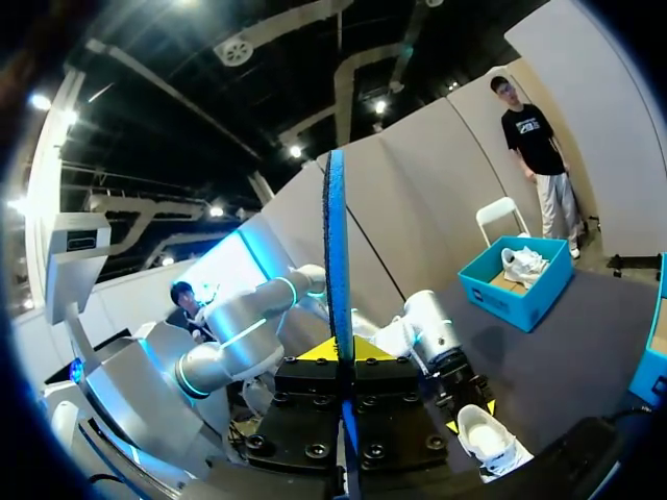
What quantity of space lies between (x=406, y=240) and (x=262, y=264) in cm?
137.0

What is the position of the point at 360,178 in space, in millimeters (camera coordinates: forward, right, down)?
(1750, 101, -648)

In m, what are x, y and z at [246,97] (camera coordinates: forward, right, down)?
(2.993, -1.906, -2.989)

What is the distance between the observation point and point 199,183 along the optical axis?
13.885ft

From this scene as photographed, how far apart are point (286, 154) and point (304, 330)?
4522 mm

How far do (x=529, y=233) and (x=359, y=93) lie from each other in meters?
4.61

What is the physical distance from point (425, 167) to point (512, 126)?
37.53 inches

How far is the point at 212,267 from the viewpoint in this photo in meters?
1.87

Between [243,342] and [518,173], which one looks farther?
[518,173]

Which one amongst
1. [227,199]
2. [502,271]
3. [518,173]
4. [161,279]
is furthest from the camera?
[227,199]

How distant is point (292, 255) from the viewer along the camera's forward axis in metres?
2.08

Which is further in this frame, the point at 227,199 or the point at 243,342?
the point at 227,199

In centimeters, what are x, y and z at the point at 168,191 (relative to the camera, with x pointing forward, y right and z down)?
(361.5, -411.9, -149.6)

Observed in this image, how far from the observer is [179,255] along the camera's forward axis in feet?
15.26

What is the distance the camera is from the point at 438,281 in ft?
6.35

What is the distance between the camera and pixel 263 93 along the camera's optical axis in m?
3.11

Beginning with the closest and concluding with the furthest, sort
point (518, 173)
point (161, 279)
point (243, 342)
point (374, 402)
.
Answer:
point (374, 402)
point (243, 342)
point (518, 173)
point (161, 279)

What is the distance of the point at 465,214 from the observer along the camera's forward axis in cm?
184.7

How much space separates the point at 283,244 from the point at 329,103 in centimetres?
404.6

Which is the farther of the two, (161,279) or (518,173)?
(161,279)

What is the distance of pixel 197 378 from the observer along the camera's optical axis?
358mm

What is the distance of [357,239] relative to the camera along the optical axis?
1.75 meters

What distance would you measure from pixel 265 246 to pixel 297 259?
352 mm
